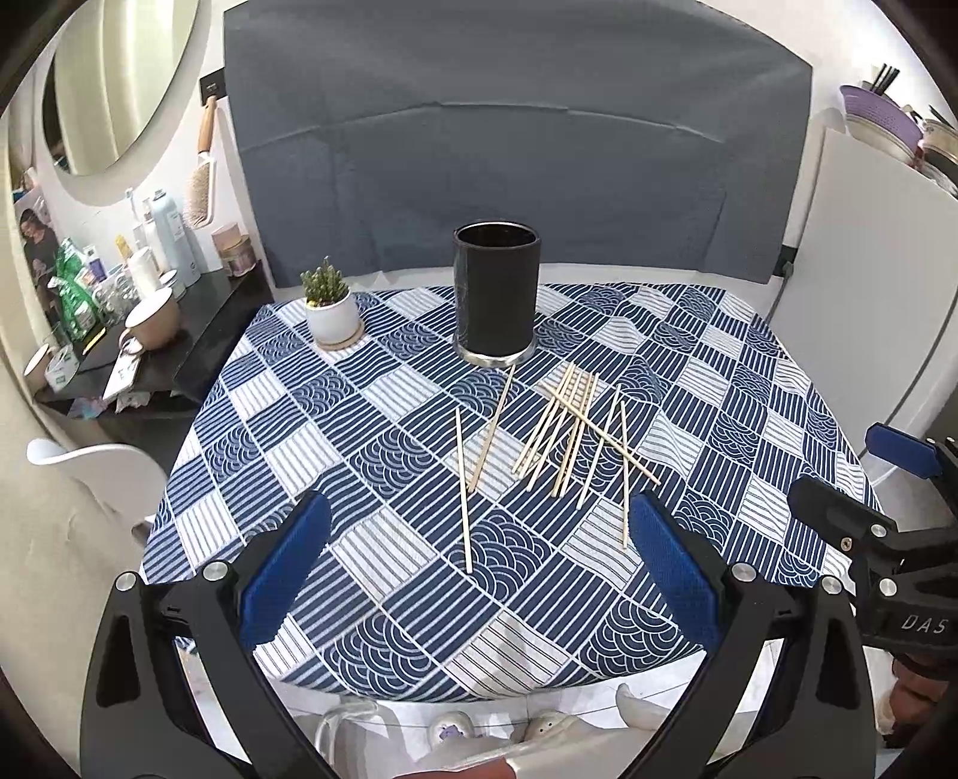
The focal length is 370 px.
quick q: the small potted plant at (330, 304) or the black cylindrical holder at (497, 255), which is smaller in real life?
The small potted plant
Imagine someone sliding the pale wooden chopstick at (494, 423) over to the small potted plant at (330, 304). Right or left, in the image?
Left
Taking the black cylindrical holder at (497, 255) as the fixed target, in which direction, right or left, must the blue-and-white checked cloth at (726, 420) travel within the frame?
Left
Judging by the image, which way, down or up, should the pale wooden chopstick at (494, 423) go to reach the black cylindrical holder at (497, 255)?
Up
When the pale wooden chopstick at (494, 423) is moved to the small potted plant at (330, 304), is the motion up or down in the image?
Up
